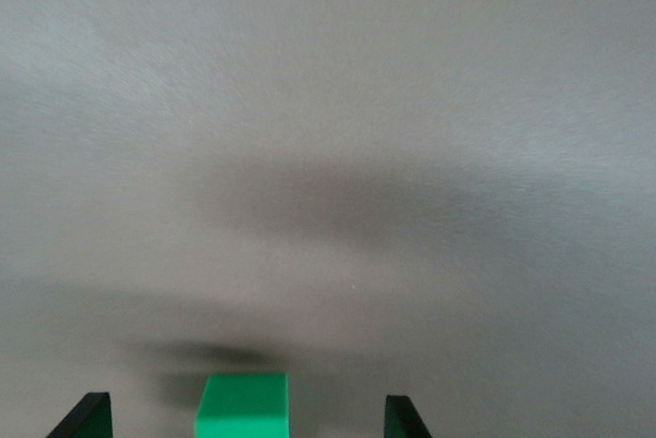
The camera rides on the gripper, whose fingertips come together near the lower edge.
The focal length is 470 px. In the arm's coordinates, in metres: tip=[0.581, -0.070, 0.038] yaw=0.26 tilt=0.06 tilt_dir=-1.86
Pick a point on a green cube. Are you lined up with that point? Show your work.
Green cube: pixel (241, 426)
Spot straight below the gripper: (249, 424)
Gap right in the picture ≈ 0.000 m
Gap up in the picture ≈ 0.008 m
Picture right, in the arm's axes = (cos(yaw), sin(yaw)) = (cos(0.26), sin(0.26)) = (0.966, 0.257)
Picture up, in the arm's axes = (-sin(yaw), cos(yaw)) = (-0.257, 0.966)
Move = gap right × picture right + gap up × picture up = 0.000 × (0.966, 0.257) + 0.008 × (-0.257, 0.966) = (-0.002, 0.008) m
New position = tip + move = (0.581, -0.070) + (-0.002, 0.008) = (0.579, -0.062) m
Length of the move = √((-0.002)² + 0.008²) = 0.008 m
Lined up (within 0.02 m)? 0.008 < 0.02, so yes
